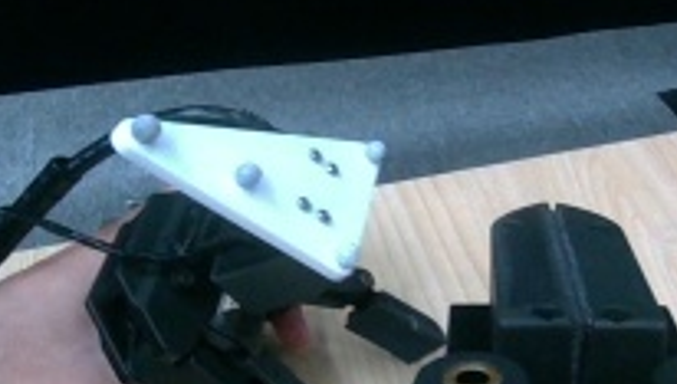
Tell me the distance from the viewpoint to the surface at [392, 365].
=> 32.3 centimetres
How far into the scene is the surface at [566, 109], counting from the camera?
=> 138.0 centimetres
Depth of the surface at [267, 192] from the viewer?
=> 20.1 centimetres
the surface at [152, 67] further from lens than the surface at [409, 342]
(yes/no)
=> yes
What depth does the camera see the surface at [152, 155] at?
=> 18.1 centimetres
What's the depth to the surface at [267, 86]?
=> 145.1 centimetres
